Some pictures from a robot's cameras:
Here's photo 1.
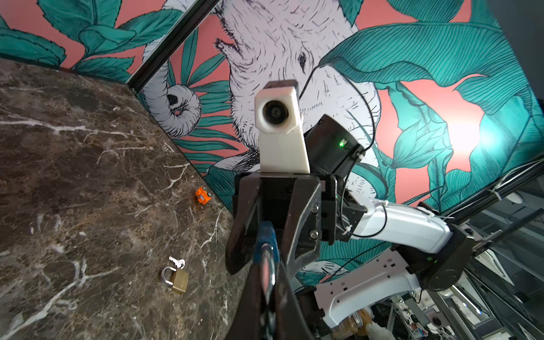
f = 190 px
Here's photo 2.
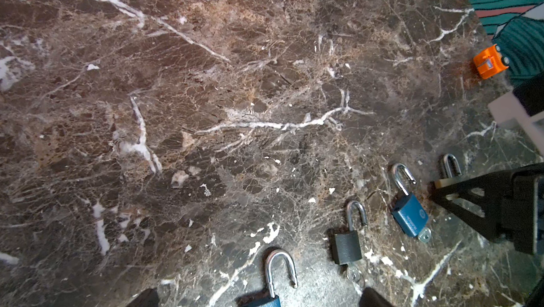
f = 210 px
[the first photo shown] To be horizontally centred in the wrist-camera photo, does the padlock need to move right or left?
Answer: right
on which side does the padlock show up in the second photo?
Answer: right
